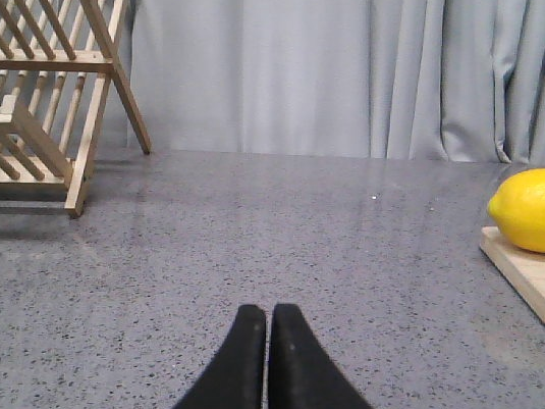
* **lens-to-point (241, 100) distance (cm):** 77.2
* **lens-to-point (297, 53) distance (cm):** 73.9
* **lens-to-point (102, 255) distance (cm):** 41.4
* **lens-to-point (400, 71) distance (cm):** 72.1
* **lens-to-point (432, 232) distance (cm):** 48.1
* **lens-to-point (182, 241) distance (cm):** 44.5
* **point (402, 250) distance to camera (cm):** 43.8
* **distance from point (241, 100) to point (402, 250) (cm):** 42.1
